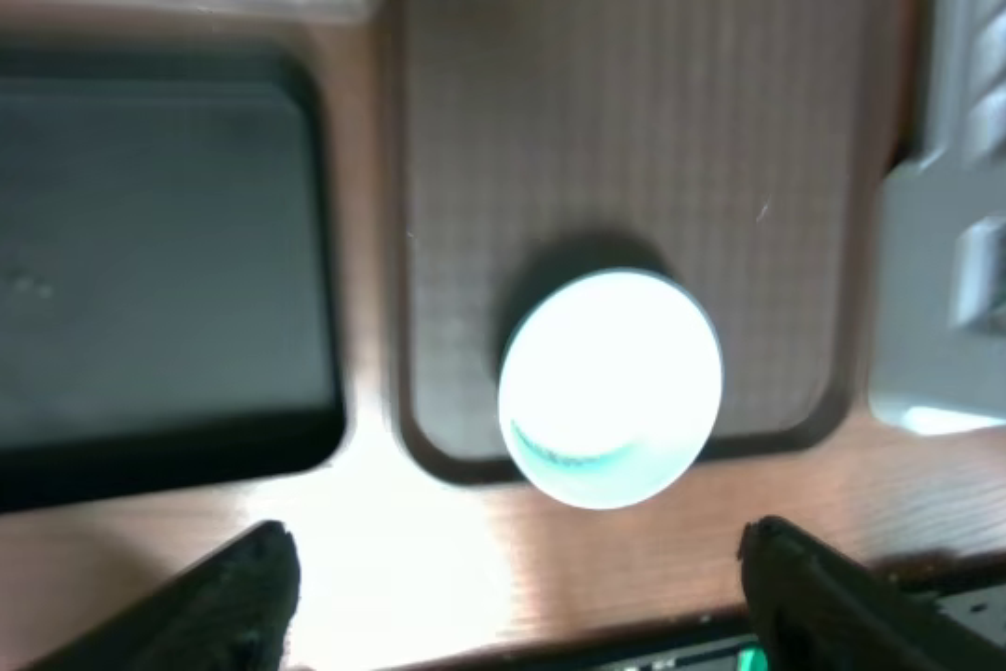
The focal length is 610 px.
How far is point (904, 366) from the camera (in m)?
0.378
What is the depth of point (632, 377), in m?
0.346
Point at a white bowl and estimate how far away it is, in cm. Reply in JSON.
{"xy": [610, 388], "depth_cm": 34.3}
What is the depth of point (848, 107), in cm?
35.6
